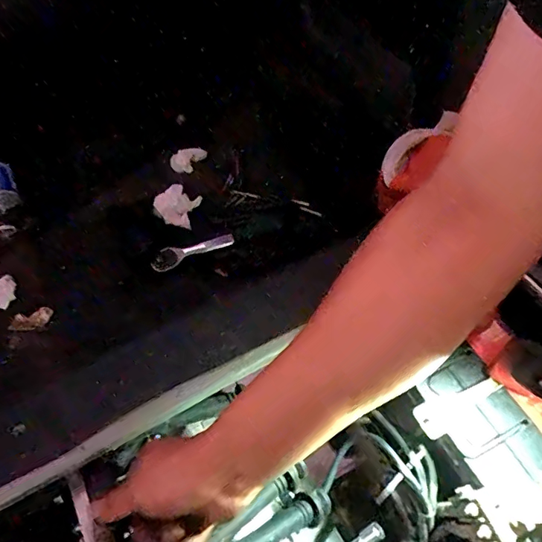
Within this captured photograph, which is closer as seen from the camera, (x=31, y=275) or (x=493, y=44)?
(x=493, y=44)

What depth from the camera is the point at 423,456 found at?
461 millimetres

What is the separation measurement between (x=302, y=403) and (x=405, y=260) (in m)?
0.121

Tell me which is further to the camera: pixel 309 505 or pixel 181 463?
pixel 309 505

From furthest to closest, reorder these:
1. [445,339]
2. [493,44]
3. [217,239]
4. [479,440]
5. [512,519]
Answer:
[217,239]
[479,440]
[512,519]
[445,339]
[493,44]

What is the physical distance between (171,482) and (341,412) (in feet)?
0.445

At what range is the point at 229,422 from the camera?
340 mm

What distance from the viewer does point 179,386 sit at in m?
0.437

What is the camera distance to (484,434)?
425mm

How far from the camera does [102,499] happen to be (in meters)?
0.383

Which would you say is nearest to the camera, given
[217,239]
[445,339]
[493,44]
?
[493,44]

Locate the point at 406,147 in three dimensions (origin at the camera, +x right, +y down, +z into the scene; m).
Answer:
(0.144, -0.132, 0.500)

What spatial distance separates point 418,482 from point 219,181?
511 mm

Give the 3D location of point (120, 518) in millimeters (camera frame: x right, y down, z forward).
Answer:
(-119, 196, 370)

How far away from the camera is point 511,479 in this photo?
0.398 meters

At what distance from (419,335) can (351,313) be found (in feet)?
0.156

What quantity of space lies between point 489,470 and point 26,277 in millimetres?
647

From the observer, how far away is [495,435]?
426mm

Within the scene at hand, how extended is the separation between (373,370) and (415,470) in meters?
0.189

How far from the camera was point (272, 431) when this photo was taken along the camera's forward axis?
326mm

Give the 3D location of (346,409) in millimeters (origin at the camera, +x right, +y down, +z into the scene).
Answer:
(53, 98, 329)

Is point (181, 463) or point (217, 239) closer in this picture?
point (181, 463)

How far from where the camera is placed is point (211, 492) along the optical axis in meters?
0.338
